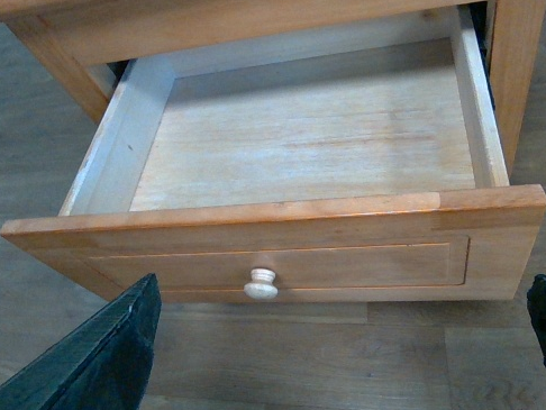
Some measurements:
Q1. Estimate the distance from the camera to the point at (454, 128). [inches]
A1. 15.8 in

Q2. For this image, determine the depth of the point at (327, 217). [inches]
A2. 10.5 in

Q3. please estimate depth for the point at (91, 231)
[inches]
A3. 12.6 in

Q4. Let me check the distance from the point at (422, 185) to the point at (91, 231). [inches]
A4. 10.4 in

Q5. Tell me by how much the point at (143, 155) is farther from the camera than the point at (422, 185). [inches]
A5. 4.5 in

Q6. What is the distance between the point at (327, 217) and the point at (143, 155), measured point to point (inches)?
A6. 11.5 in

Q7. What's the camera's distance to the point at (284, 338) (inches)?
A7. 25.6 in

